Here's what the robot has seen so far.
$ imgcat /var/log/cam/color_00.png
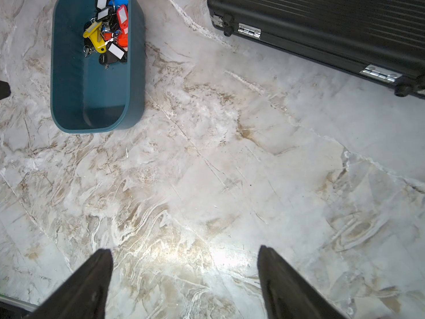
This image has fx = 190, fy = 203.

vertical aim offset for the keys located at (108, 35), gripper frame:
101 mm up
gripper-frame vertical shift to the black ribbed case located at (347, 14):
115 mm up
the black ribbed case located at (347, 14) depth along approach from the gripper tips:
188 mm
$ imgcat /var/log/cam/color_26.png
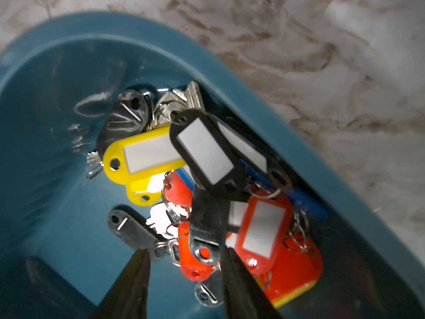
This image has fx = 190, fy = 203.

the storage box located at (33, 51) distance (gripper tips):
95 mm
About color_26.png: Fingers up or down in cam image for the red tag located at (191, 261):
down
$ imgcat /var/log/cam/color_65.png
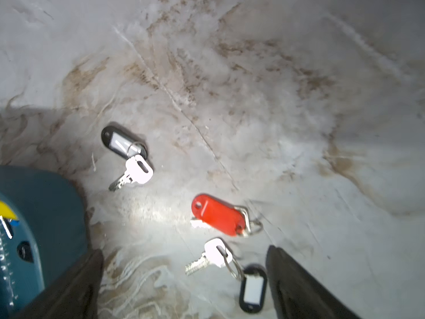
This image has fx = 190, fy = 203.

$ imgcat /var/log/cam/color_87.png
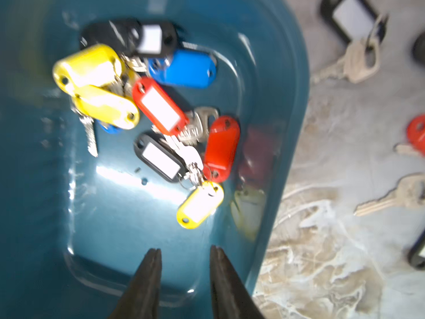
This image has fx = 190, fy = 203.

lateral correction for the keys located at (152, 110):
25 mm left
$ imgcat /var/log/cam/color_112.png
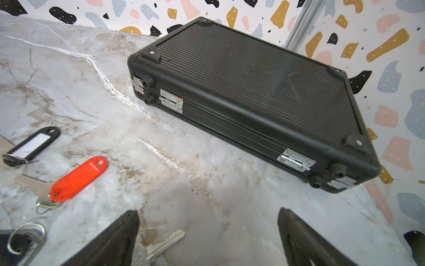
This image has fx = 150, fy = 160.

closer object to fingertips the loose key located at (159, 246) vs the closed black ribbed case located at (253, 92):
the loose key
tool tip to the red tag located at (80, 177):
138 mm
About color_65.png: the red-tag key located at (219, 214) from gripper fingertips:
80 mm
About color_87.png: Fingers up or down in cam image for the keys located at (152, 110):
up
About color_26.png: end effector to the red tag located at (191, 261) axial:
20 mm
